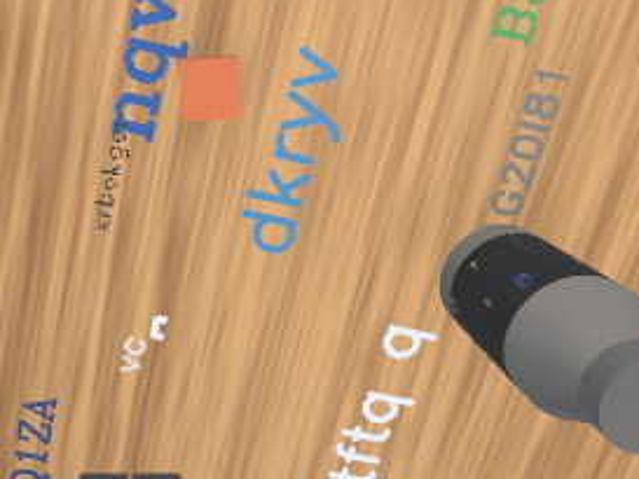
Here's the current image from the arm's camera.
So how far is the cube at pixel x=209, y=87 from the bottle at pixel x=572, y=339?
A. 15 cm
B. 10 cm
A
Is the spot at pixel x=506, y=220 less than 80 cm away from where the picture was taken?
A. No
B. Yes
B
Is the bottle at pixel x=572, y=339 more remote from the camera than the spot at pixel x=289, y=52?
A. No
B. Yes
A
What's the range from the camera to the cube at pixel x=209, y=87?
A. 65 cm
B. 30 cm
B
Depth of the spot at pixel x=481, y=167 from the viewer?
A. 34 cm
B. 22 cm
C. 88 cm
D. 55 cm
A
